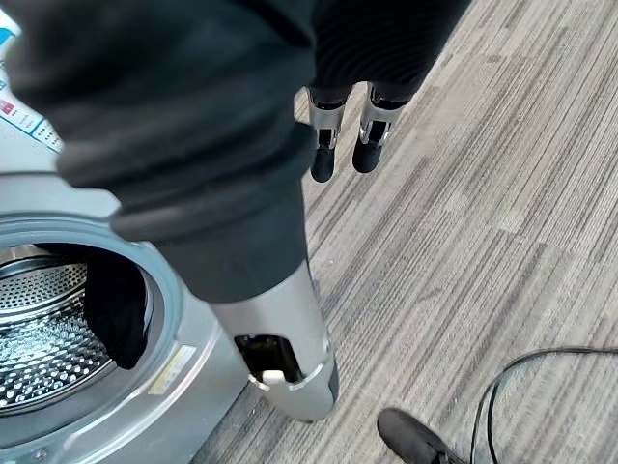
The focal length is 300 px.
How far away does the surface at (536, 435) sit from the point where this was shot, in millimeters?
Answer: around 452 mm
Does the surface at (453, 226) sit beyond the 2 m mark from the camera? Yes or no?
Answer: no
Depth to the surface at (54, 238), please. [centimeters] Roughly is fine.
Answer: around 33 cm
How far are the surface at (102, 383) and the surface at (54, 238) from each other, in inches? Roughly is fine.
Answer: around 11 in
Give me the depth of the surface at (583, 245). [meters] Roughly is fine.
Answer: around 0.53 m
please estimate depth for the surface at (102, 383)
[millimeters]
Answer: around 478 mm
